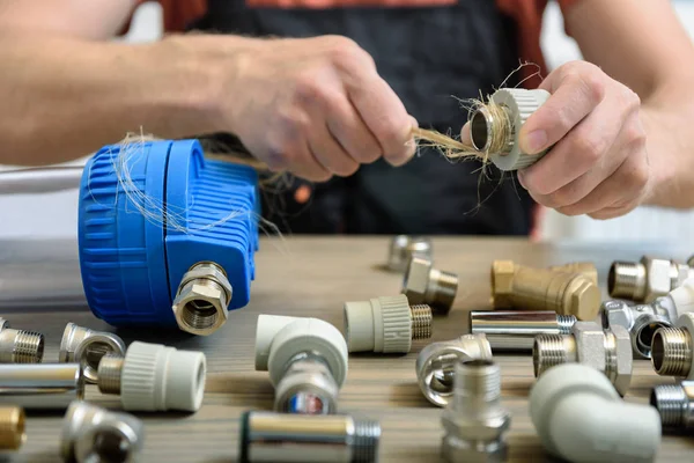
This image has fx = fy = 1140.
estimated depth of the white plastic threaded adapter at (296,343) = 52.6cm.
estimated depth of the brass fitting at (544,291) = 65.8cm.
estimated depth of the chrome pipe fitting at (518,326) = 60.8cm.
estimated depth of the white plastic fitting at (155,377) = 51.7cm.
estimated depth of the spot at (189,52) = 73.0cm.
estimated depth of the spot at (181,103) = 71.3cm.
